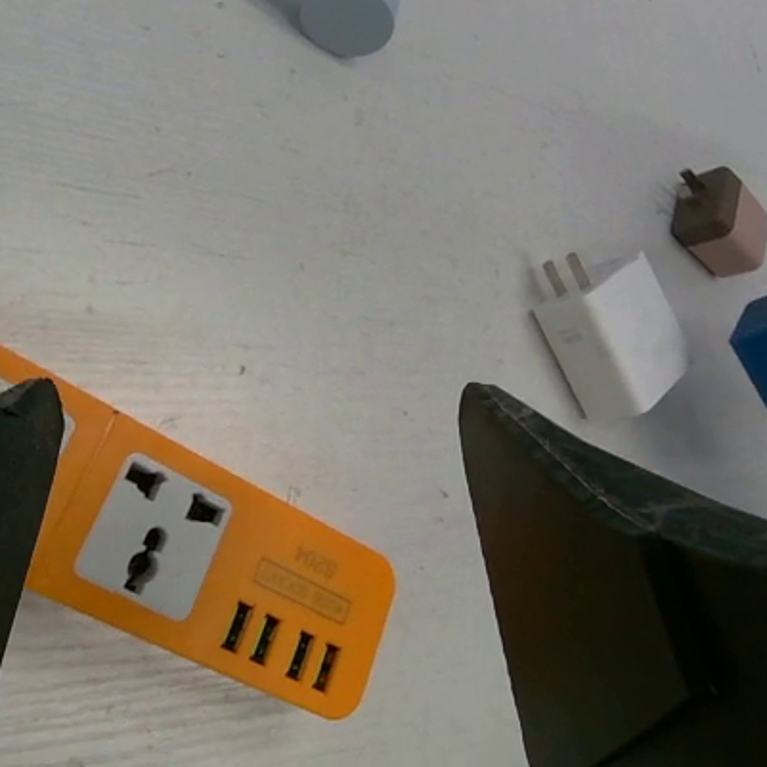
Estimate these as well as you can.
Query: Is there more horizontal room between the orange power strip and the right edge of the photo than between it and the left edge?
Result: yes
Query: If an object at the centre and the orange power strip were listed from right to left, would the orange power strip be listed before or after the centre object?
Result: after
